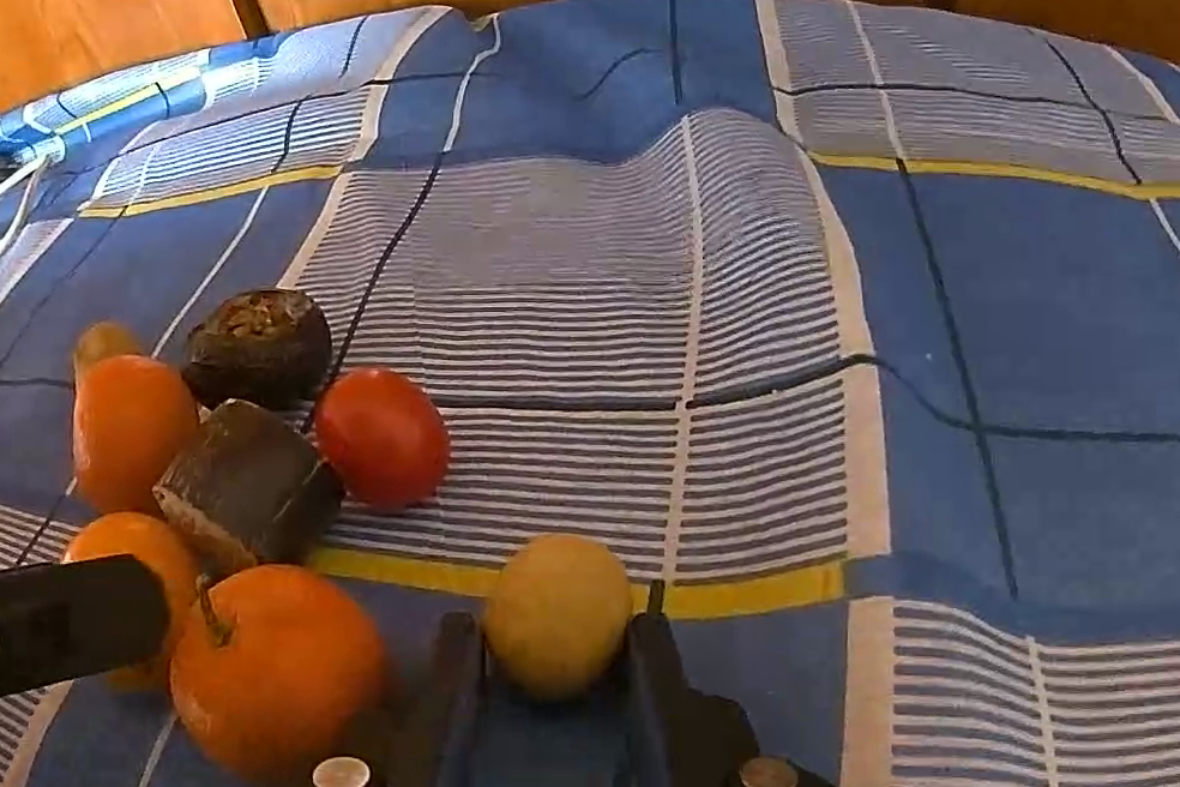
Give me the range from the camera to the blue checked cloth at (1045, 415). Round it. Around 14 cm.
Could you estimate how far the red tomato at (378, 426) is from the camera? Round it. Close to 14 cm.
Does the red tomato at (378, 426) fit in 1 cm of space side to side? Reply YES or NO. NO
